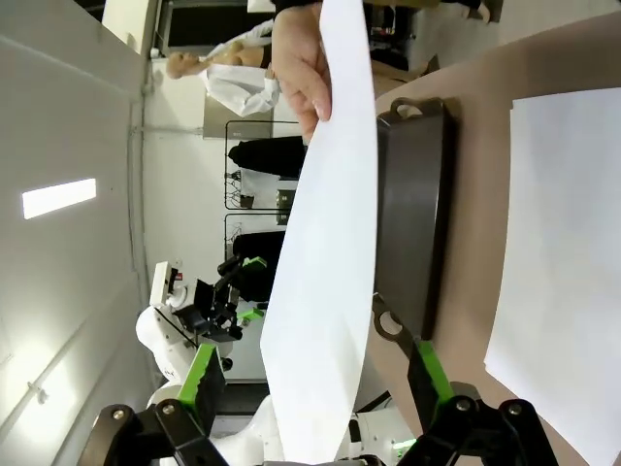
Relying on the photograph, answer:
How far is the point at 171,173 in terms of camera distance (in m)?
3.988

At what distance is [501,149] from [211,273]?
430.8 cm

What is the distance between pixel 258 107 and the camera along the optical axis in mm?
1928

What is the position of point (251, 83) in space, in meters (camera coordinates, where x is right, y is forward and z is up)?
(-0.357, 1.821, 0.896)

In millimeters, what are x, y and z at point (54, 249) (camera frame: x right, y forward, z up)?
(-2010, 2193, -53)

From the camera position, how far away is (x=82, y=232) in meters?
2.658

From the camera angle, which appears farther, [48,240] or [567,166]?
[48,240]

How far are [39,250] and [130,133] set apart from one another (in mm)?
2039

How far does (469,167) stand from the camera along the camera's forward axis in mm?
406

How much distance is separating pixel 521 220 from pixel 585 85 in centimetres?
15.1

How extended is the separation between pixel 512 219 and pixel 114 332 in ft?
12.785

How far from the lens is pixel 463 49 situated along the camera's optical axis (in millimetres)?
1544

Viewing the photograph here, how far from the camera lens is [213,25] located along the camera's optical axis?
3.674 metres

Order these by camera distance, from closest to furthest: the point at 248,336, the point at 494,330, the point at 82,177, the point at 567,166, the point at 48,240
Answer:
the point at 567,166 < the point at 494,330 < the point at 48,240 < the point at 82,177 < the point at 248,336

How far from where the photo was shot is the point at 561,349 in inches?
9.80

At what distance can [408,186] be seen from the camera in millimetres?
572

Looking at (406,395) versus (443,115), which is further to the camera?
(406,395)

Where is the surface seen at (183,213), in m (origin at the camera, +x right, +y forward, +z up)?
(-1.618, 4.119, 0.370)

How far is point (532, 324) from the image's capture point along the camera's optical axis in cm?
29.2

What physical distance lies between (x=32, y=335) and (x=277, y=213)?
116.24 inches

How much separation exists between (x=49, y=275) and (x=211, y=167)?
2.347 metres

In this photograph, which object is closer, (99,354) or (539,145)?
(539,145)

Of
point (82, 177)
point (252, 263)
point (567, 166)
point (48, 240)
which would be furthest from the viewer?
point (82, 177)
